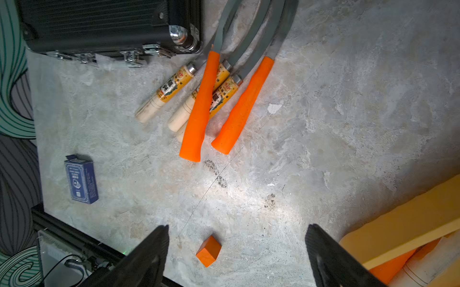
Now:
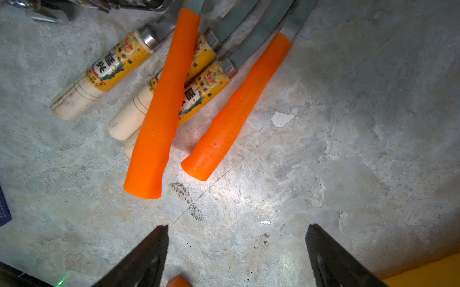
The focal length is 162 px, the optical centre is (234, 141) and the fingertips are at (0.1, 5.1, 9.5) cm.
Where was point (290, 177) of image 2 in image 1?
[284, 148]
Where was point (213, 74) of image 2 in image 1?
[228, 84]
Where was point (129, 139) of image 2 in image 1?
[179, 130]
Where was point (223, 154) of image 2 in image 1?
[237, 134]
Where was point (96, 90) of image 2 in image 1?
[161, 102]
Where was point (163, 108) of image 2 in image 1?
[201, 105]
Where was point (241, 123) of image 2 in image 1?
[247, 112]
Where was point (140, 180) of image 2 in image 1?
[188, 148]
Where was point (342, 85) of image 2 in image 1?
[310, 82]
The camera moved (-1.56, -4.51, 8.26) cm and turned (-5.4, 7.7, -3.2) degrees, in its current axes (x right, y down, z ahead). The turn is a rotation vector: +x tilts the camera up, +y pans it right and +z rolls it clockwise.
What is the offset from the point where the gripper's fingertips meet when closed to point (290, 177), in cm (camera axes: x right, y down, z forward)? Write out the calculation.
Match in image 1: (284, 148)
Lens distortion: small
Corrected for the turn = (284, 148) rotated by (5.4, -7.7, 3.2) degrees = (261, 135)
Parallax in y = 135 - 177 = -42 px
Pixels from centre = 135 - 141 = -6 px
Depth = (focal length · move down - pixels from centre · move ahead) / parallax = (162 · (-4.51) - (-6) · 8.26) / (-42) = (-730.62 - (-49.56)) / (-42) = -681.06 / (-42) = 16.2 cm
Right of the camera ≈ 5.6 cm
Down from the camera ≈ 3.3 cm
From the fingertips = (right, down, depth) - fingertips = (5.6, 3.3, 16.2) - (0.1, 5.1, 9.5) = (5.5, -1.8, 6.7) cm
Between the fingers? no
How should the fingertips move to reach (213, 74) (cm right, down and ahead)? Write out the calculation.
Match in image 1: (228, 84)
Lens distortion: small, but non-square pixels can throw off triangulation
Depth by eye ≈ 13.1 cm
Right of the camera ≈ -1.7 cm
Down from the camera ≈ -5.1 cm
From the fingertips = (right, down, depth) - fingertips = (-1.7, -5.1, 13.1) - (0.1, 5.1, 9.5) = (-1.8, -10.2, 3.6) cm
Between the fingers? no
